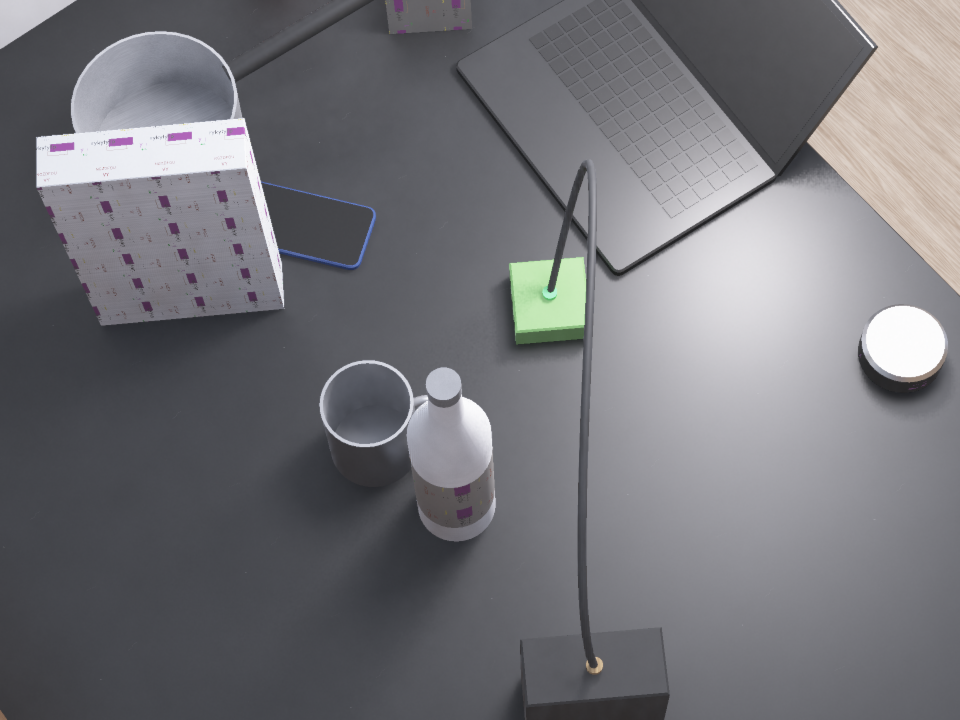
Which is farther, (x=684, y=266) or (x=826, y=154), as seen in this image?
(x=826, y=154)

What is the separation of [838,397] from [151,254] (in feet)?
2.264

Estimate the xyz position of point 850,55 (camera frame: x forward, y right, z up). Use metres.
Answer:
(2.019, 0.366, 0.301)

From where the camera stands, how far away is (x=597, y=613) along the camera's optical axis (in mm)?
1952

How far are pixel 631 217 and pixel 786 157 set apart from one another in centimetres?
17.1

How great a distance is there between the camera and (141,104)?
86.18 inches

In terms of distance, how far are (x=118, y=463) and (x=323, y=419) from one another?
24.0 cm

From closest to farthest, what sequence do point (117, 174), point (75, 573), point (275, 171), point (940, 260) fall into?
point (117, 174)
point (75, 573)
point (275, 171)
point (940, 260)

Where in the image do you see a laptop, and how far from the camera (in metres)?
(665, 104), 2.162 metres

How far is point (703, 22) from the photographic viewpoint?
214.8 centimetres

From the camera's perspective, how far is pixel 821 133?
10.585ft

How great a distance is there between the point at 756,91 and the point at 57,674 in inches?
36.01

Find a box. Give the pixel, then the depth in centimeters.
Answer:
(163, 220), 189.6 centimeters

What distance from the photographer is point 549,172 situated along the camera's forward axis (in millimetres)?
2133

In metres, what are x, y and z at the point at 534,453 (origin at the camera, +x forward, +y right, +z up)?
(2.020, 0.054, -0.092)

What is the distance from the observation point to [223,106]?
2.185m

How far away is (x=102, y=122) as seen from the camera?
7.156ft

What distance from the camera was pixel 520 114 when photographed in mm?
2162

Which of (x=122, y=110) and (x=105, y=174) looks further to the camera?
(x=122, y=110)
